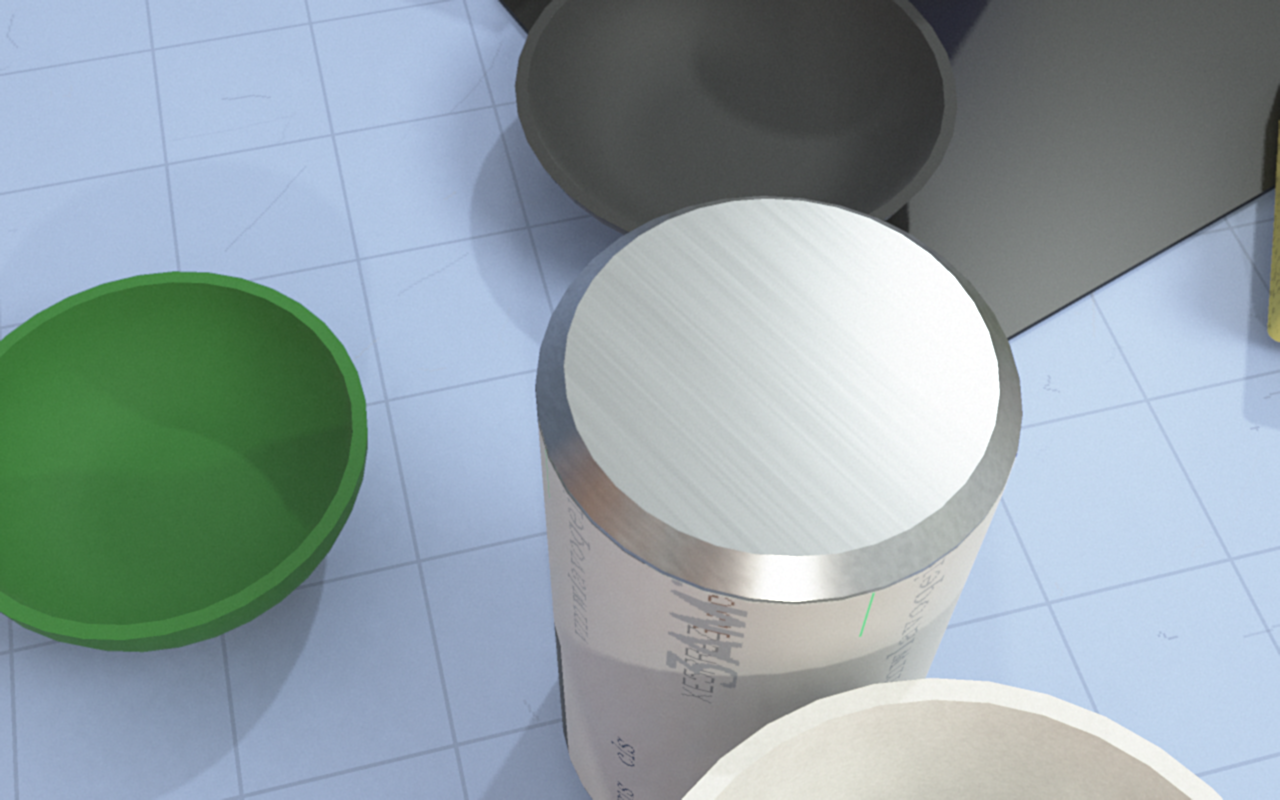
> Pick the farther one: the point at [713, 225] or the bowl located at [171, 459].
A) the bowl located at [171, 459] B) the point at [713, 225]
A
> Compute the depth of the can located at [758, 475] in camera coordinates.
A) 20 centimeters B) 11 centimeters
A
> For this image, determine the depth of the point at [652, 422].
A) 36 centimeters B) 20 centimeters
B
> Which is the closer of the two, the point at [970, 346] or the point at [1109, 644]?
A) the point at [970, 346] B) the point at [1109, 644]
A
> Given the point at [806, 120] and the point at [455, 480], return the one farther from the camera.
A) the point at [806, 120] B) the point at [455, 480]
A
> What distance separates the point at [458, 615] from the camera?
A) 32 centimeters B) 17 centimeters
A
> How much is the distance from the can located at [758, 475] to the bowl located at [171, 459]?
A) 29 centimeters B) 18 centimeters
B
